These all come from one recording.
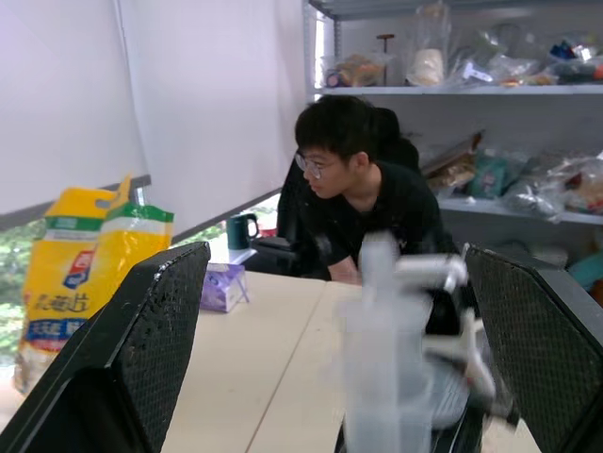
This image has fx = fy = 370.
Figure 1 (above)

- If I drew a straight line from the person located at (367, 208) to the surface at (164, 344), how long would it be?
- 95.3cm
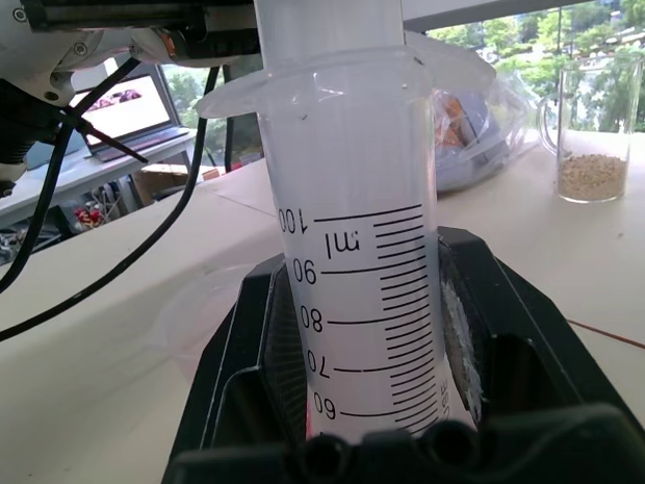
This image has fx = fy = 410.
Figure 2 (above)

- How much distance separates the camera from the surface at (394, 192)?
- 7.5cm
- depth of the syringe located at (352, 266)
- 7.5cm
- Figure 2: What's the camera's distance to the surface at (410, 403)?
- 8.5cm
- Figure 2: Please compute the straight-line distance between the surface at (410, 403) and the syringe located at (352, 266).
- 3.3cm
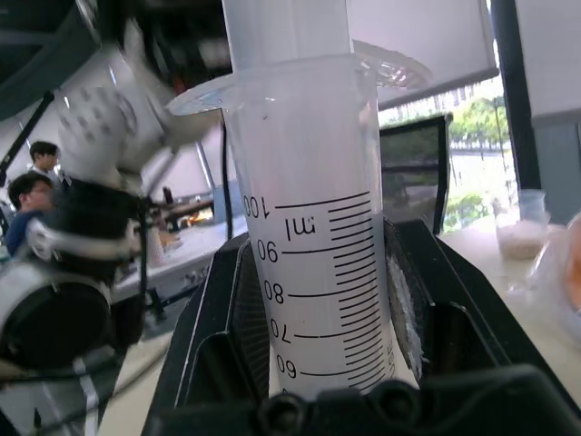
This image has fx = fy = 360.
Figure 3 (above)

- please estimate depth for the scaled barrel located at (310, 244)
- 7.5cm
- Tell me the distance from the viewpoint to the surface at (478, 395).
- 5.7cm
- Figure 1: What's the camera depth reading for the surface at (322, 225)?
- 105.9cm
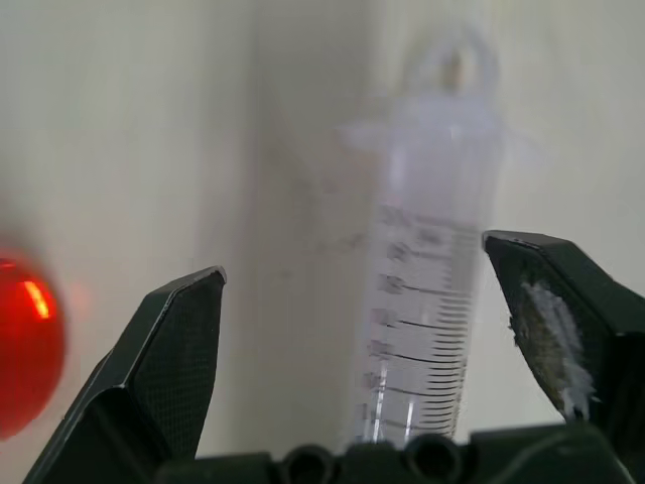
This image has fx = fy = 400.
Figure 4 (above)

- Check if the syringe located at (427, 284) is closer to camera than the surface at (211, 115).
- yep
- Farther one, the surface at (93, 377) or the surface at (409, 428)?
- the surface at (409, 428)
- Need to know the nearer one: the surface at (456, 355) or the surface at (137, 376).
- the surface at (137, 376)
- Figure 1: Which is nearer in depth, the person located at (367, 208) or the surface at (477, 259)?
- the surface at (477, 259)
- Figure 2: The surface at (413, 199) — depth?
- 7.7cm
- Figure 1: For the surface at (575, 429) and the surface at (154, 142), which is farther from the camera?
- the surface at (154, 142)
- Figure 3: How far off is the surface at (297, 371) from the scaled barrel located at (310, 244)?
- 3.3cm
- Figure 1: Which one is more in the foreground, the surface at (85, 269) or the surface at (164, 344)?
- the surface at (164, 344)
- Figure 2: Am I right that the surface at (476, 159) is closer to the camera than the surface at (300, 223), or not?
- nope
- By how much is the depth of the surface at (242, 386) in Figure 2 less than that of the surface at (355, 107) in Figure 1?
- 80.8cm
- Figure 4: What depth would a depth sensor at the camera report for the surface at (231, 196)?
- 15.8cm
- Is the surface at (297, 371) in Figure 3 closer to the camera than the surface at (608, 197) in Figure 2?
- yep
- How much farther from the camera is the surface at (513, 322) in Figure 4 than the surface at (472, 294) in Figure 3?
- 2.4cm
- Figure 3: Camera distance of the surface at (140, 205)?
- 25.5cm
